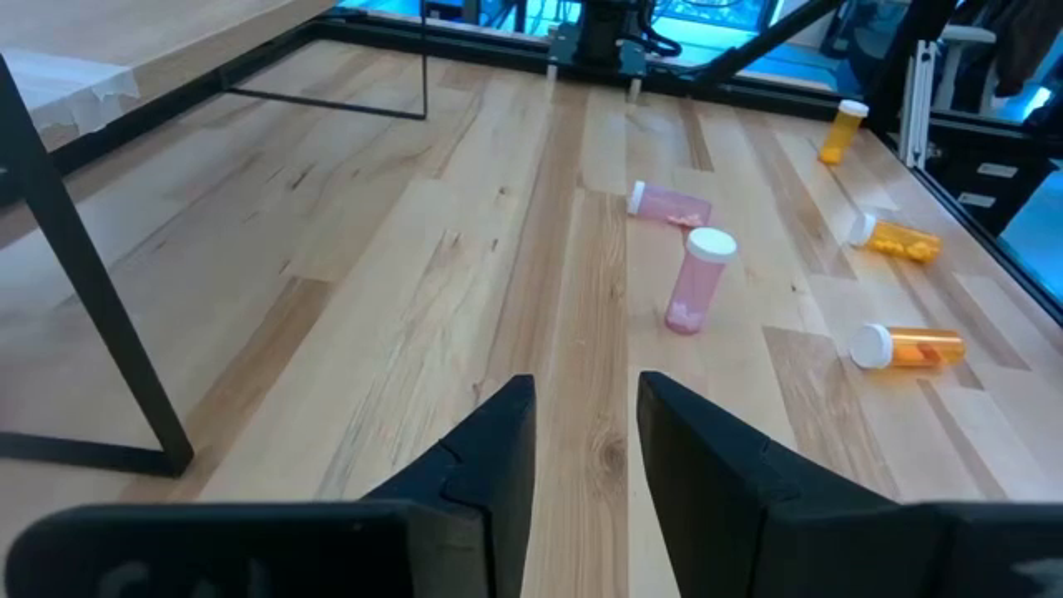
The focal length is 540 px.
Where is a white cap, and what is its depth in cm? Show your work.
Position in the image: (872, 343)
Opposite edges: (871, 324), (871, 367)
Span in the image = 367 - 324 = 43 px
Physical span ≈ 2.6 cm
Distance = focal length * physical span / span in the image = 540 * 2.6 / 43 = 32.7 cm
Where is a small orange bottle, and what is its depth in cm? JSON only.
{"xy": [894, 240], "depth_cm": 43.3}
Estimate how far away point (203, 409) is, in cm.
24.4
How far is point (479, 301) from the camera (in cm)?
32.9
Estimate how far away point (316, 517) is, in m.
0.04
